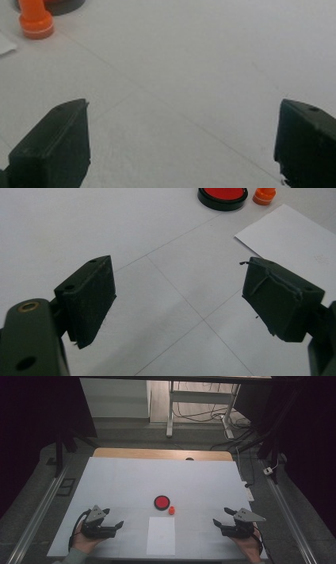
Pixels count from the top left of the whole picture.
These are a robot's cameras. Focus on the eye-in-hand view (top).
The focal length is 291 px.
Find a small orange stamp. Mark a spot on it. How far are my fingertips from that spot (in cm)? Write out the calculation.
Where the fingertips would meet: at (179, 119), depth ≈ 11.2 cm
Small orange stamp: at (35, 13), depth ≈ 23.0 cm
Forward = object depth - fingertip depth = 23.0 - 11.2 = 11.8 cm
Right of the fingertips ≈ -10.5 cm
Down from the fingertips ≈ -7.7 cm
Straight-line distance = √(forward² + right² + down²) = √(11.8² + (-10.5)² + (-7.7)²) = 17.6 cm
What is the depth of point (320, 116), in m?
0.08
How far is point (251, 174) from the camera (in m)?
0.17
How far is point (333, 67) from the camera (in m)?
0.24
